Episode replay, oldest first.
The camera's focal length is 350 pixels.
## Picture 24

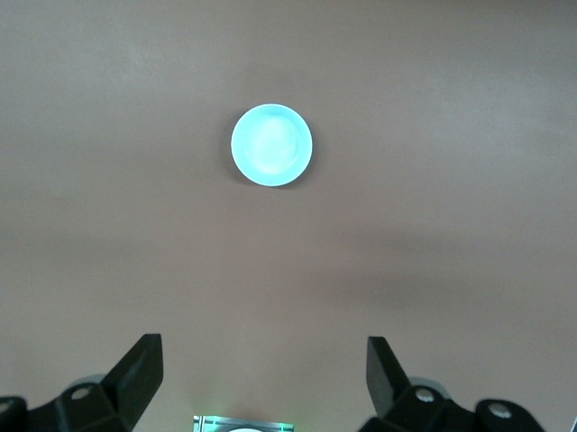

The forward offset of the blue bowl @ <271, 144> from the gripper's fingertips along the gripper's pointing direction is 40.9 cm.
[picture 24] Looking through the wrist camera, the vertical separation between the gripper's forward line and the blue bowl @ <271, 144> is 12.9 cm up.
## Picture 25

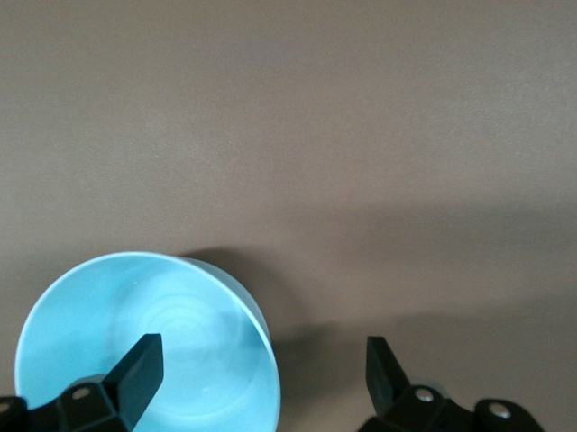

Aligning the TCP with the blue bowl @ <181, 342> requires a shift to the left.
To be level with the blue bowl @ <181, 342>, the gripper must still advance 2.5 cm.
